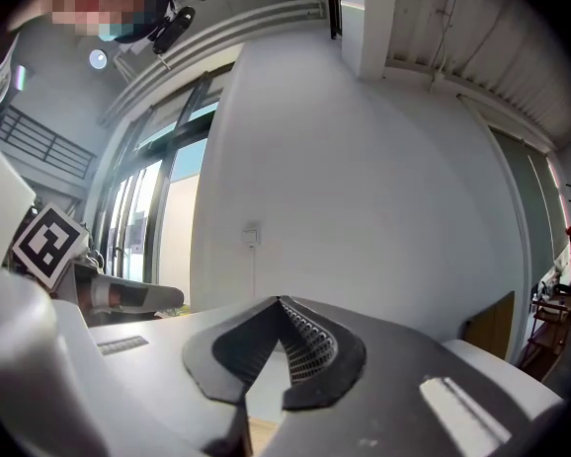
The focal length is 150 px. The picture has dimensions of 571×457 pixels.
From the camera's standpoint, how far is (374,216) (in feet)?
2.007

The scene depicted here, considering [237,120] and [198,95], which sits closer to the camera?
[237,120]

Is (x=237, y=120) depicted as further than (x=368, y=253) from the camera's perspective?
Yes

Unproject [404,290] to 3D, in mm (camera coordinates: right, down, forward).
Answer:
(513, 272, 521)

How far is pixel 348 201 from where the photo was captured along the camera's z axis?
648 millimetres

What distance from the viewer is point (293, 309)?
0.095 meters

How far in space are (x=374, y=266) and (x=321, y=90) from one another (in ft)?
3.829

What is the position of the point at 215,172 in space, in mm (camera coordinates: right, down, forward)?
(-428, -346, 830)

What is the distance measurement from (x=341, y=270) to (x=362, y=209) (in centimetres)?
28.8

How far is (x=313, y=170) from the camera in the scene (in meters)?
0.709

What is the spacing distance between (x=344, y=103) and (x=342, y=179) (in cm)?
58.7

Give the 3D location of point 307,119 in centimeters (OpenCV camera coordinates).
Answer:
(13.7, -65.6, 77.3)

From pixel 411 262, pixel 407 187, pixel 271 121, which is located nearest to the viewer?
pixel 411 262

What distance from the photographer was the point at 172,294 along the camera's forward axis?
0.137 metres

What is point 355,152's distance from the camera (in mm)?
683

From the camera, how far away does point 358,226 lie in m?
0.620

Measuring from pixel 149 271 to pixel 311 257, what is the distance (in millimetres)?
1613

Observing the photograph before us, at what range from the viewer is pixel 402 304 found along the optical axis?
510 mm

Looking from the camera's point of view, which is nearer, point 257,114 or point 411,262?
point 411,262

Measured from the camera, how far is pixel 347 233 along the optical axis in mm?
624

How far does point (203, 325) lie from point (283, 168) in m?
0.774

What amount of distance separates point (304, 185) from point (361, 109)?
661mm

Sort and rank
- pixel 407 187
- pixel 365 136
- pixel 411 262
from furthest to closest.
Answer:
pixel 365 136 > pixel 407 187 > pixel 411 262
